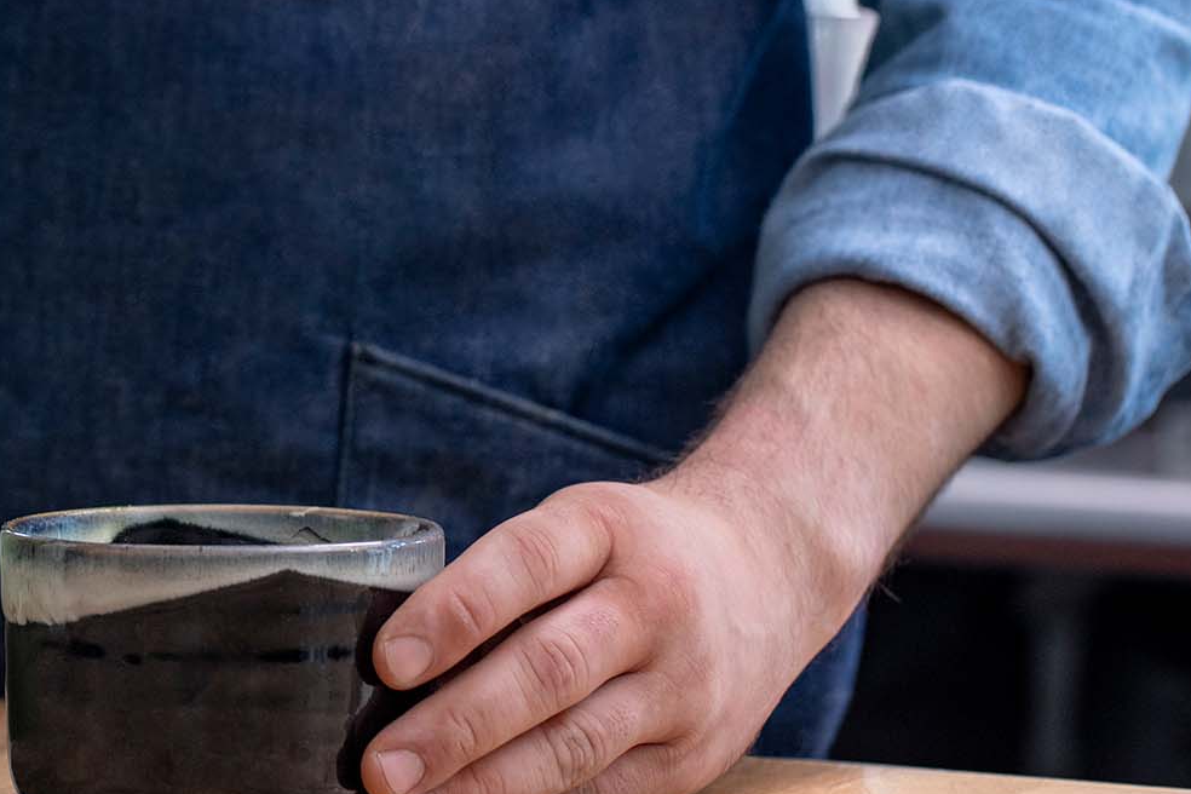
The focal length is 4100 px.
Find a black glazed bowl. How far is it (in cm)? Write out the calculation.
Position in the image: (202, 665)
Edge pixels: (7, 696), (439, 567)
Size in the image = √((439 - 7)² + (696 - 567)²) = 451 px
Physical size ≈ 10.9 cm
Depth = focal length × physical size / size in the image = 4100 × 10.9 / 451 = 99.1 cm
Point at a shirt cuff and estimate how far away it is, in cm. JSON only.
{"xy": [1006, 248], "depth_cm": 110.4}
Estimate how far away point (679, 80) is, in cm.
124.8
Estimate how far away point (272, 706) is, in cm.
98.6
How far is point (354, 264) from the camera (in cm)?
122.8
